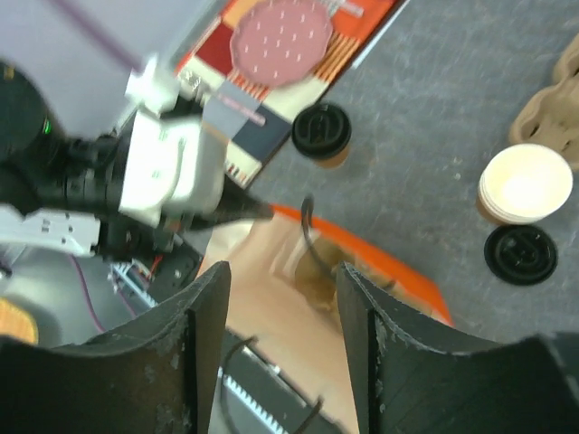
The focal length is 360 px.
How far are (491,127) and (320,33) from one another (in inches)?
13.19

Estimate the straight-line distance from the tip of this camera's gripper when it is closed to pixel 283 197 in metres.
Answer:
0.463

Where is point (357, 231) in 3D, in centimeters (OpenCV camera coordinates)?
(11.1, 2.2, 56.2)

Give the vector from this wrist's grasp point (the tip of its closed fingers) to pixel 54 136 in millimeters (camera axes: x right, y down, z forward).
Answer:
(-136, -68, 57)

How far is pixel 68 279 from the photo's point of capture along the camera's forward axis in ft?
2.287

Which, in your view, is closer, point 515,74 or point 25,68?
point 515,74

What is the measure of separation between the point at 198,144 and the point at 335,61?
20.85 inches

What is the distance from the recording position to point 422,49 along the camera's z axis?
59.4 centimetres

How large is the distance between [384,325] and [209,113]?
0.664 meters

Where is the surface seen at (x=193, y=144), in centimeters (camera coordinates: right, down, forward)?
(-4.7, -3.6, 17.4)

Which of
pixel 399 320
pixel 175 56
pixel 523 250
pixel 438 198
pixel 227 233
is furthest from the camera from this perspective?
pixel 175 56

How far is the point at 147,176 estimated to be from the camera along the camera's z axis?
0.578 ft

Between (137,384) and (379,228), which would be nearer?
(137,384)

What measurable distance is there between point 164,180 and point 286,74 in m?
0.533

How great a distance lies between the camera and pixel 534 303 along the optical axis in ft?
1.568

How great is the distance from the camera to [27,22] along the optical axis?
1.900 ft

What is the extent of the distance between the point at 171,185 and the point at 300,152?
363mm

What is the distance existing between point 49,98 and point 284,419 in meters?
0.715

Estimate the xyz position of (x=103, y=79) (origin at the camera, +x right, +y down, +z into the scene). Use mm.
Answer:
(-383, -289, 730)

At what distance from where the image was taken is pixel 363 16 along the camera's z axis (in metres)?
0.631

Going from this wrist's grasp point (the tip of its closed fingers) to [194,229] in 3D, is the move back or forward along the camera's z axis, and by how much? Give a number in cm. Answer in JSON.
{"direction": "forward", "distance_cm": 16.0}

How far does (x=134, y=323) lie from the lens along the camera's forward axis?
0.084 m

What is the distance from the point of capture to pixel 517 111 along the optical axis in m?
0.533

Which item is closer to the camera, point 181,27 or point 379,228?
point 379,228

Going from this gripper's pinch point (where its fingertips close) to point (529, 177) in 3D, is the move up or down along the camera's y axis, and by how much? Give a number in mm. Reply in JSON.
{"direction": "up", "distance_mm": 67}

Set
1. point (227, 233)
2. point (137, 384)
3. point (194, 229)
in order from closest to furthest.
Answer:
1. point (137, 384)
2. point (194, 229)
3. point (227, 233)

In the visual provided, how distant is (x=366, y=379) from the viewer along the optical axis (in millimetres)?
90
